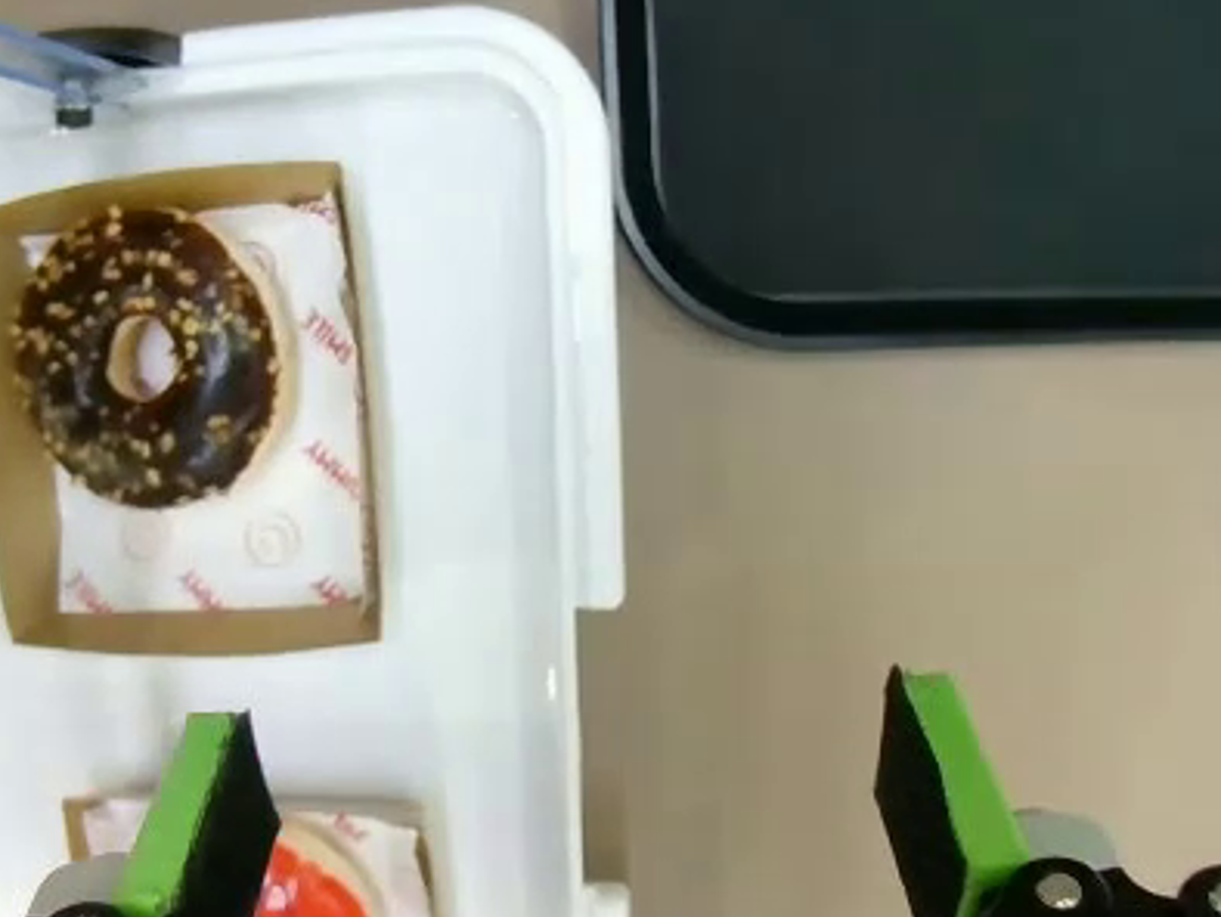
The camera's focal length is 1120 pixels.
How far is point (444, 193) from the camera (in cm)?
34.5
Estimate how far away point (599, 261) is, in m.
0.325
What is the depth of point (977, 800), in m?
0.109
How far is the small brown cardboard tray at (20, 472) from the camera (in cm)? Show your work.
Physical size ≈ 15.2 cm
Edge pixels: (150, 173), (193, 652)
Apparent size = sqrt((193 - 150)^2 + (652 - 173)^2) = 481 px
Depth = focal length * physical size / apparent size = 1120 * 15.2 / 481 = 35.4 cm
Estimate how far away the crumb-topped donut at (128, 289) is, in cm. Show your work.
Physical size ≈ 9.3 cm
Edge pixels: (110, 209), (183, 503)
Apparent size = sqrt((183 - 110)^2 + (503 - 209)^2) = 303 px
Depth = focal length * physical size / apparent size = 1120 * 9.3 / 303 = 34.4 cm
